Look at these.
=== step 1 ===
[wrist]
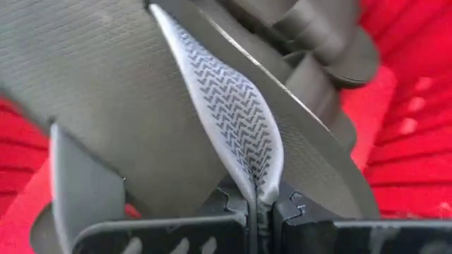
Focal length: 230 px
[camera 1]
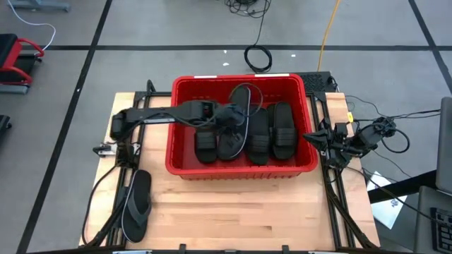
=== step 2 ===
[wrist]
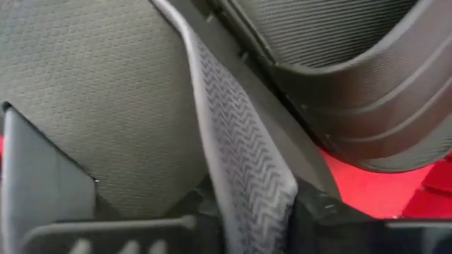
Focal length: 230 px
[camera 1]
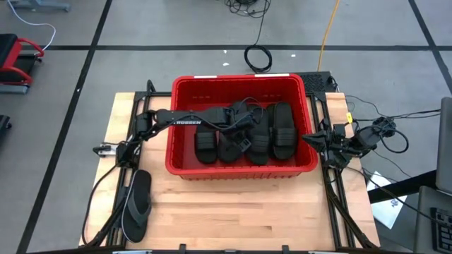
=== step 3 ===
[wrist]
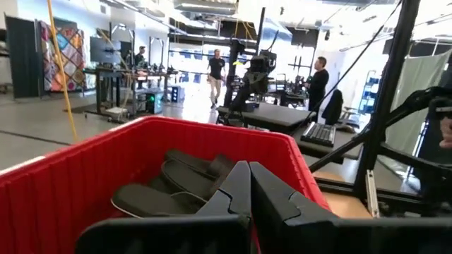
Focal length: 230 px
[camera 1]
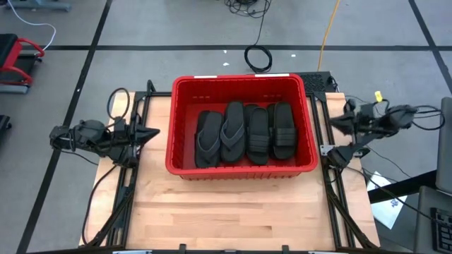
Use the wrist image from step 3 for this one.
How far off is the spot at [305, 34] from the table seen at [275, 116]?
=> roughly 473.8 centimeters
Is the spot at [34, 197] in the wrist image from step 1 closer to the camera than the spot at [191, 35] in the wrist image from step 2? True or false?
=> false
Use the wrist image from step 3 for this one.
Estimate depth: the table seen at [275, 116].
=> roughly 129.0 centimeters
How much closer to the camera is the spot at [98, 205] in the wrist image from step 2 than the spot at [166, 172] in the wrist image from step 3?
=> 40.3 centimeters
